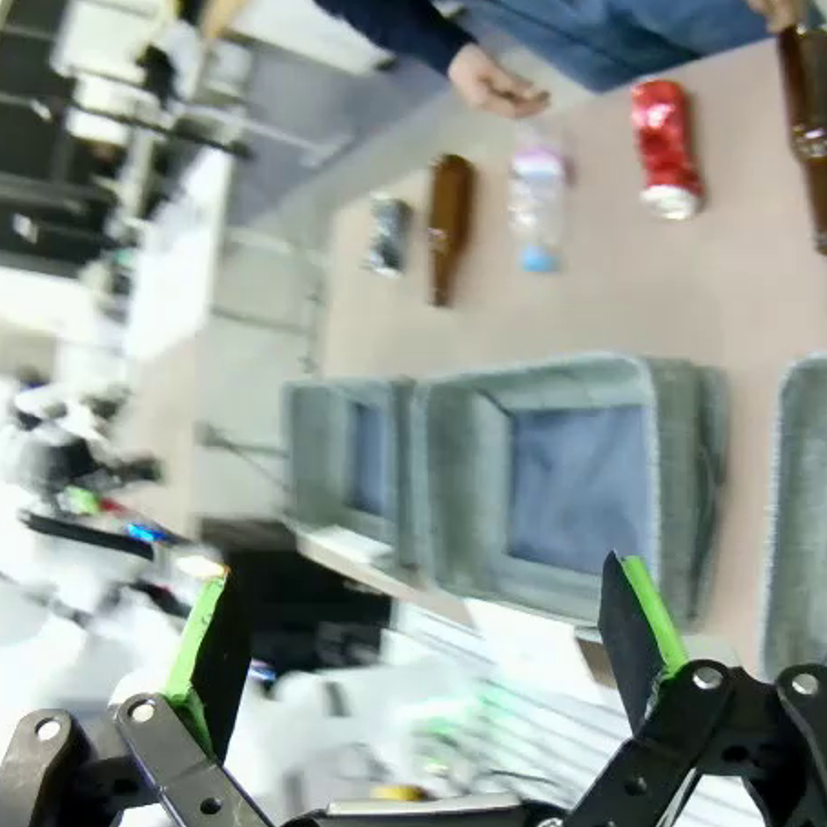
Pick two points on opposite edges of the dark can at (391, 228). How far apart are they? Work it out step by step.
Physical size ~ 11.1 cm
Endpoints: (388, 276), (393, 199)
Apparent size = sqrt((393 - 388)**2 + (276 - 199)**2) = 77 px
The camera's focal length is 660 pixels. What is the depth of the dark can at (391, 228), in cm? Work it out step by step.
Depth = focal length * physical size / apparent size = 660 * 11.1 / 77 = 95.1 cm
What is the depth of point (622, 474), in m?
0.587
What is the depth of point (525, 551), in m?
0.676
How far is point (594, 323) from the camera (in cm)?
63.2
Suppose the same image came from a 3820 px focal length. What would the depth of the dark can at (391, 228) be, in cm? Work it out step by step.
Depth = focal length * physical size / apparent size = 3820 * 11.1 / 77 = 550.7 cm
